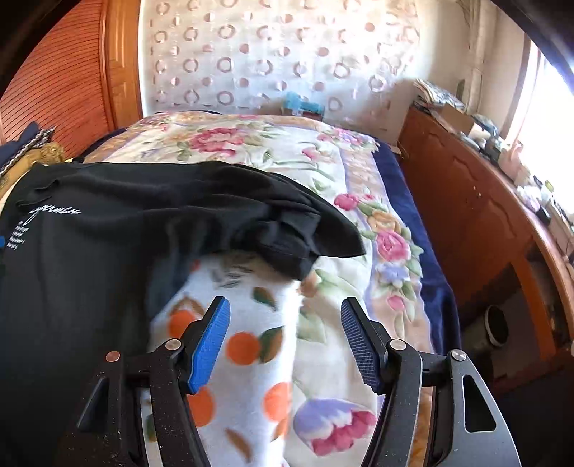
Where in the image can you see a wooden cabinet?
(484,223)

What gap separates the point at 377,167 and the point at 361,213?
353 mm

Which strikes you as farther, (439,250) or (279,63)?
(279,63)

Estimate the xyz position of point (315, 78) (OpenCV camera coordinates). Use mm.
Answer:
(220, -1287, 1392)

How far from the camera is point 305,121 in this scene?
1061 mm

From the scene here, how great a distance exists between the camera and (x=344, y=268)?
0.486 metres

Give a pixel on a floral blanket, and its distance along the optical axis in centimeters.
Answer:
(358, 200), 65.0 centimeters

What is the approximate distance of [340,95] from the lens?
4.747 ft

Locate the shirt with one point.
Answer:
(107,252)

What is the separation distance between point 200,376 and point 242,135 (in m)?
0.947

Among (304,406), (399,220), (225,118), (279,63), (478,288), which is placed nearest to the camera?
(304,406)

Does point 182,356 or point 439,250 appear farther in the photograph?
point 439,250

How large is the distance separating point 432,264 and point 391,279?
16.4cm

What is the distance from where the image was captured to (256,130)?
0.897 meters

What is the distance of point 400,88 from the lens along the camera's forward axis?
4.236 feet

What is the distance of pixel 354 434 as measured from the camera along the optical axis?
0.260 metres

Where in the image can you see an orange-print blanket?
[250,345]

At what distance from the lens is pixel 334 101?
4.894 ft

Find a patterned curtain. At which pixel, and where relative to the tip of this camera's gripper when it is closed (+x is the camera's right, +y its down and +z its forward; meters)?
(269, 53), offset (-0.132, -1.504, 1.138)

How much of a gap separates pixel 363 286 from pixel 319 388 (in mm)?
233

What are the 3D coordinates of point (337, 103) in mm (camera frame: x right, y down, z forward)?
(397, -1108, 1497)

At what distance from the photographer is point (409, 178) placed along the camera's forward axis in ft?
4.751
